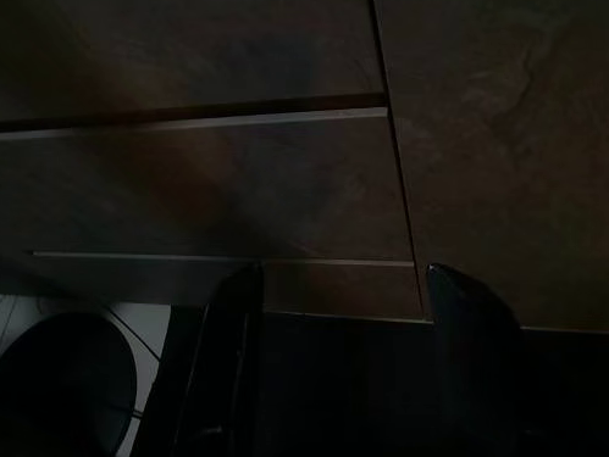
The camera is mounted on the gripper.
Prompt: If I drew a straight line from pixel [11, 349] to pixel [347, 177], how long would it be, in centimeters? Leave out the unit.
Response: 92.2

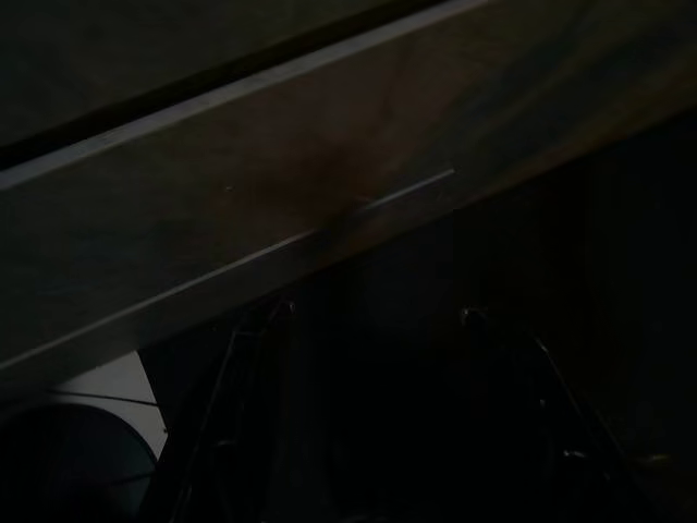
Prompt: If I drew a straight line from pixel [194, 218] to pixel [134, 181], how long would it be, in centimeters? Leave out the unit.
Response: 7.0

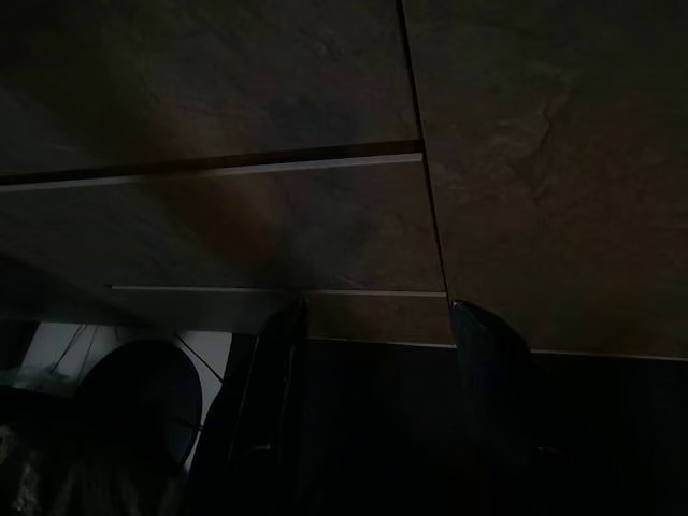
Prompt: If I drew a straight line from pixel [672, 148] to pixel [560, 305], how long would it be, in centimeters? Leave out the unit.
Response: 27.7

